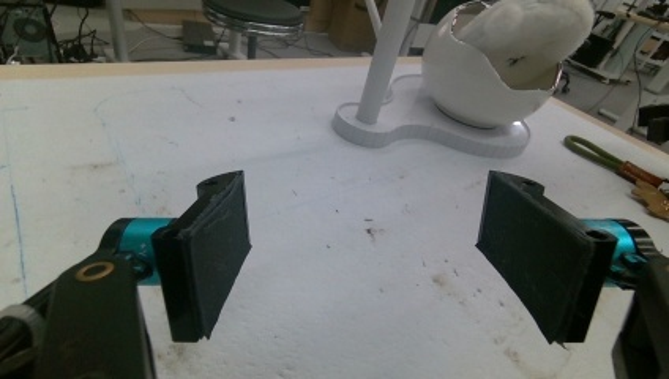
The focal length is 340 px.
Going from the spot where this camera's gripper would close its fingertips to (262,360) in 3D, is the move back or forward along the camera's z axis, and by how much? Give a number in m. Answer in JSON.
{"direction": "forward", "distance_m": 0.034}

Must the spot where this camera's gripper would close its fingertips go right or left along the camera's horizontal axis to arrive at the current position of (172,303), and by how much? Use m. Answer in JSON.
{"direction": "left", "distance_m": 0.045}

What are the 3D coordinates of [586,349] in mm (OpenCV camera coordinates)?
(141, 90, 191)

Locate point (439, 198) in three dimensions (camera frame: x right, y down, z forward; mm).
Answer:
(83, 7, 271)

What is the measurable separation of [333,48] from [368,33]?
0.28 metres

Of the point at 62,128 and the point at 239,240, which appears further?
the point at 62,128

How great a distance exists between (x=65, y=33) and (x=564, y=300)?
2192 millimetres

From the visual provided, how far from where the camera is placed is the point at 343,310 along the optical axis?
175 mm

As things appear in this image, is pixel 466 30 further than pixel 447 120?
No

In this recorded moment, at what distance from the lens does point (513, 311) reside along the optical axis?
0.655 feet

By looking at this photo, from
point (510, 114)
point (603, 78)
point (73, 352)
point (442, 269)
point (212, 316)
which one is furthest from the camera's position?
point (603, 78)

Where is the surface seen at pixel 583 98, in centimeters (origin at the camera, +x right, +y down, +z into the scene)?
(214.9, -78.7, 294.1)

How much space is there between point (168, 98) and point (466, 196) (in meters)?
0.27

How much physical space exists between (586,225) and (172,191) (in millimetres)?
208

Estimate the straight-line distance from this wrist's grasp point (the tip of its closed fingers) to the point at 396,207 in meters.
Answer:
0.14

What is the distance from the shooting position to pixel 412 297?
0.19 metres

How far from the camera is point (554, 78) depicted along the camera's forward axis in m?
0.34

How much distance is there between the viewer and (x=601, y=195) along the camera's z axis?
0.34 metres

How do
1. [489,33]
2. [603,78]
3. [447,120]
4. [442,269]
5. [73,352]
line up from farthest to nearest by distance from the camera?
[603,78] → [447,120] → [489,33] → [442,269] → [73,352]

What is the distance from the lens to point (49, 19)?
1.22 m

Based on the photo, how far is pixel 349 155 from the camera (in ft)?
0.95

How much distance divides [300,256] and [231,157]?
0.334ft

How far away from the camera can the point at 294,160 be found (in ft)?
0.88

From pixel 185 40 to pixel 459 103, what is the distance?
2.01m

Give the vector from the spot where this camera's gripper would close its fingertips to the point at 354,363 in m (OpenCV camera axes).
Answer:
(-0.001, 0.072, 0.042)

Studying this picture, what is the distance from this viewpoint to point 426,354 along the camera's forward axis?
16.7cm

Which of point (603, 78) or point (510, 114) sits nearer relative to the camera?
point (510, 114)
